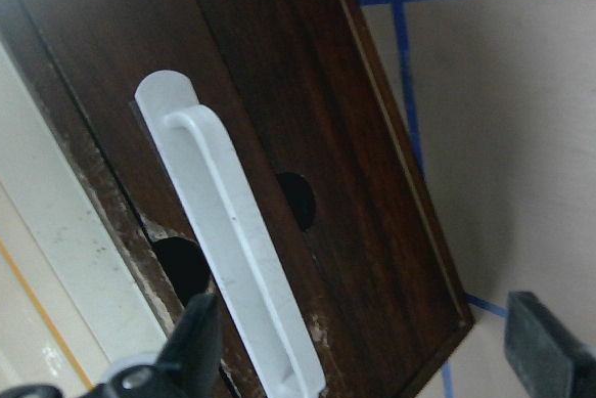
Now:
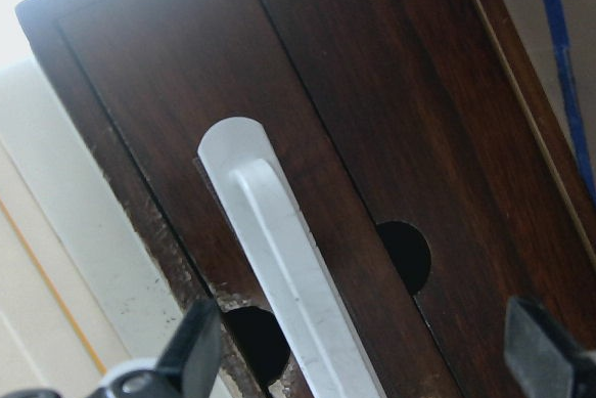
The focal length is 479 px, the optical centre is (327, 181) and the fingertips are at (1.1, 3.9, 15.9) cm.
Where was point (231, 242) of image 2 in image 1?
[161, 179]
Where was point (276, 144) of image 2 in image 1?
[200, 98]
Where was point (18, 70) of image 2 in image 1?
out of view
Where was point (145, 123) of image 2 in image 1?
[85, 64]
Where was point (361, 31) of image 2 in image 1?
[265, 17]
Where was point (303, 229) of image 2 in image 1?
[239, 162]
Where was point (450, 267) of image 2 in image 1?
[329, 211]
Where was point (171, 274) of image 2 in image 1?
[107, 205]
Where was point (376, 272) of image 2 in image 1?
[277, 212]
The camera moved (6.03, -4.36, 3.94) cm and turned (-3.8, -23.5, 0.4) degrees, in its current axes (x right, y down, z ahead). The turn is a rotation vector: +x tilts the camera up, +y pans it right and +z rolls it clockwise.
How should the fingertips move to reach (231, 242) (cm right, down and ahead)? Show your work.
Same point in image 1: (161, 179)
Lens distortion: small
With the camera's turn undone = (161, 179) rotated by (3.8, 23.5, -0.4) degrees = (364, 148)
Parallax in x = 364 - 231 = 133 px
Pixels from centre = 364 - 327 = 37 px
Depth = (focal length * move right - pixels from centre * move ahead) / parallax = (479 * 6.03 - 37 * 3.94) / 133 = (2888.37 - 145.78) / 133 = 2742.59 / 133 = 20.6 cm
Right of the camera = (x - centre x) * depth / focal length = (231 - 327) * 20.6 / 479 = -4.1 cm
Down from the camera = (y - centre y) * depth / focal length = (242 - 181) * 20.6 / 479 = 2.6 cm
From the fingertips = (right, down, depth) - fingertips = (-4.1, 2.6, 20.6) - (1.1, 3.9, 15.9) = (-5.2, -1.3, 4.7) cm
Between the fingers? no
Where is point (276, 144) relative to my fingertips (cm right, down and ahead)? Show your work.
Same point in image 1: (200, 98)
Lens distortion: small
With the camera's turn undone = (200, 98) rotated by (3.8, 23.5, -0.4) degrees = (399, 67)
Parallax in x = 399 - 276 = 123 px
Pixels from centre = 399 - 327 = 72 px
Depth = (focal length * move right - pixels from centre * move ahead) / parallax = (479 * 6.03 - 72 * 3.94) / 123 = (2888.37 - 283.68) / 123 = 2604.69 / 123 = 21.2 cm
Right of the camera = (x - centre x) * depth / focal length = (276 - 327) * 21.2 / 479 = -2.3 cm
Down from the camera = (y - centre y) * depth / focal length = (144 - 181) * 21.2 / 479 = -1.6 cm
From the fingertips = (right, down, depth) - fingertips = (-2.3, -1.6, 21.2) - (1.1, 3.9, 15.9) = (-3.4, -5.5, 5.3) cm
Between the fingers? no
